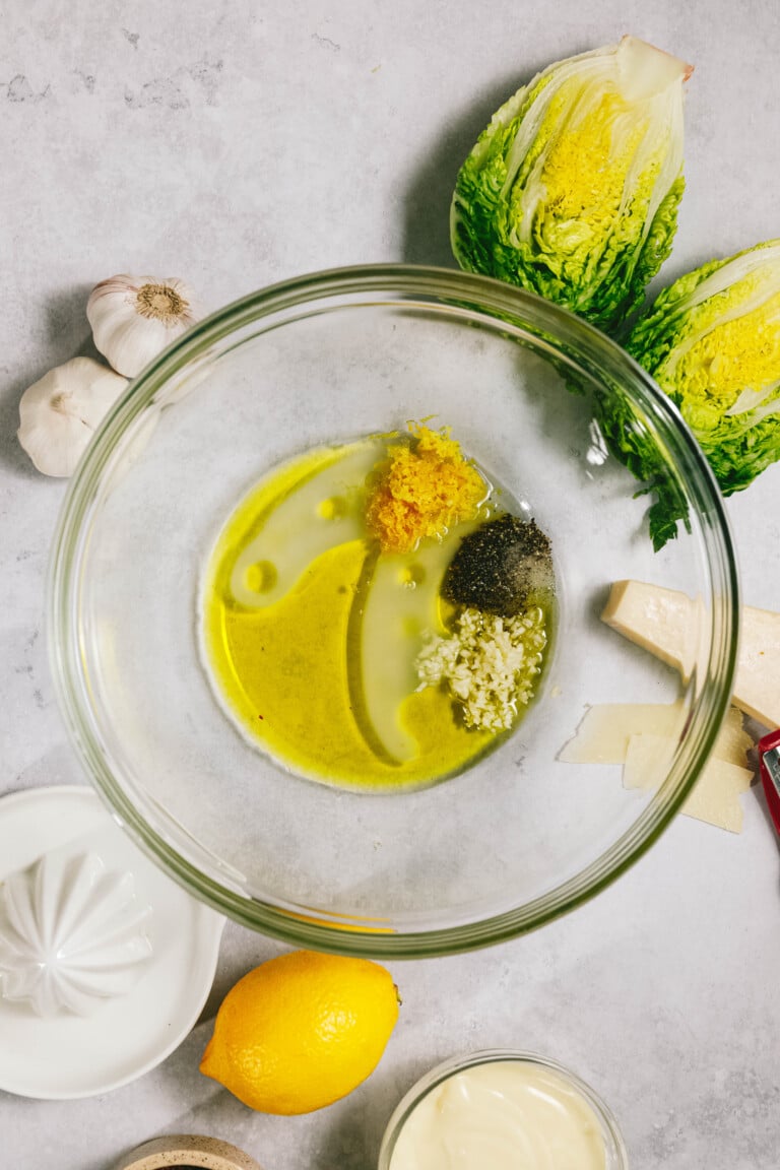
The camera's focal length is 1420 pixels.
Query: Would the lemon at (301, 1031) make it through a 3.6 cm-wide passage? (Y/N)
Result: N
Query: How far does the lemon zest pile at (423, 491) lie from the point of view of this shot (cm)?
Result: 56.6 cm
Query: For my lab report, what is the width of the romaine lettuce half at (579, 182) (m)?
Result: 0.084 m
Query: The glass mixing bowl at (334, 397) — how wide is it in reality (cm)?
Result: 27.6 cm
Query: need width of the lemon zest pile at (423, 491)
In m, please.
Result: 0.050 m
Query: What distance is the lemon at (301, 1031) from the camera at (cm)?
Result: 54.4 cm
